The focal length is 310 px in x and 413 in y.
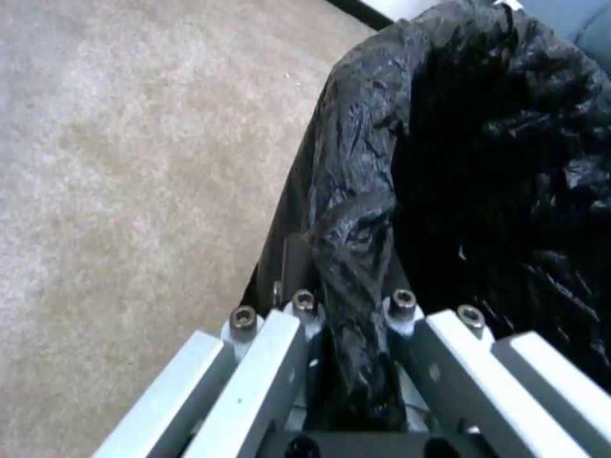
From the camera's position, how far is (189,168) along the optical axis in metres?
0.48

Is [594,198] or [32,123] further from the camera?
[32,123]

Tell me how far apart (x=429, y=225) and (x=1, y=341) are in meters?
0.39

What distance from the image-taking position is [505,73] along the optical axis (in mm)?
163

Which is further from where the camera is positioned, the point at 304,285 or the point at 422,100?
the point at 422,100

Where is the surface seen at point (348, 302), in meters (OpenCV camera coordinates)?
(0.012, 0.015, 0.086)

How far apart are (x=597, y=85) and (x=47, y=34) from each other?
675mm

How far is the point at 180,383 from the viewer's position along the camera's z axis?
66 millimetres

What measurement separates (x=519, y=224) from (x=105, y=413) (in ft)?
1.23

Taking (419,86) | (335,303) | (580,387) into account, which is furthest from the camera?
(419,86)

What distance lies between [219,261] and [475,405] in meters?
0.40

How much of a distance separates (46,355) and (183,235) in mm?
175

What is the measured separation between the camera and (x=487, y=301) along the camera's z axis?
0.23 metres

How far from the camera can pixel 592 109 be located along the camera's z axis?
170mm

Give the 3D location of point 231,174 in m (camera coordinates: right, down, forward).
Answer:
(-0.125, -0.067, 0.517)

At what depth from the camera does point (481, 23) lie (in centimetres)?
14.7

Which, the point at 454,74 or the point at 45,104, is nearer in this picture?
the point at 454,74

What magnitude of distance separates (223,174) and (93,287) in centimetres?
22.7

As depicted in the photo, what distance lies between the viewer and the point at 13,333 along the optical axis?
0.972ft

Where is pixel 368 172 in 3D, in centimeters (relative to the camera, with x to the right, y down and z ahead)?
(2.1, -1.4, 10.5)

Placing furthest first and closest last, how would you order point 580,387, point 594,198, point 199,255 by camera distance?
point 199,255 > point 594,198 > point 580,387

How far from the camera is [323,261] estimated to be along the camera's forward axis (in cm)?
9.1

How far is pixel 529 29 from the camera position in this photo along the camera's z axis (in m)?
0.15
